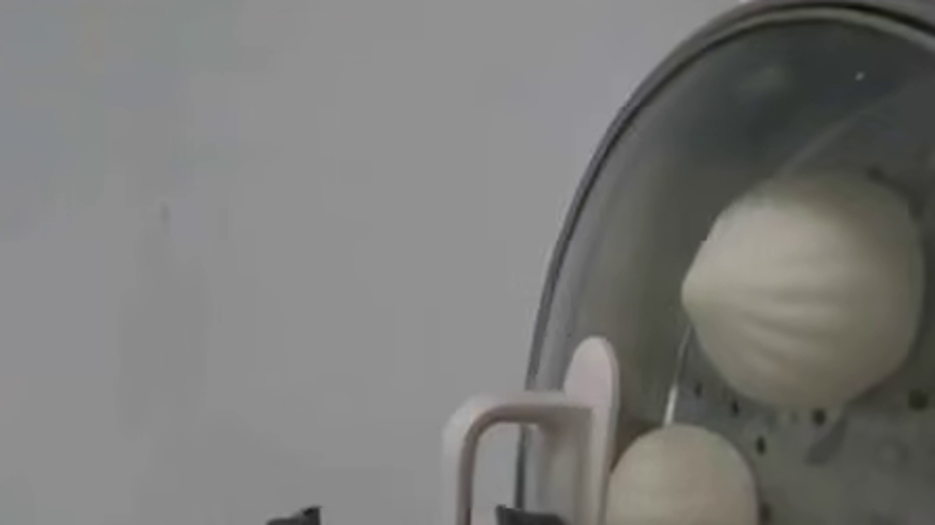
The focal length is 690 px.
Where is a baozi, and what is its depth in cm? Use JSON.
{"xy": [806, 272], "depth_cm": 19.8}
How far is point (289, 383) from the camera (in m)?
0.556
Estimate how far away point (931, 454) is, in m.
0.195
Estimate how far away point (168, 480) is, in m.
0.559
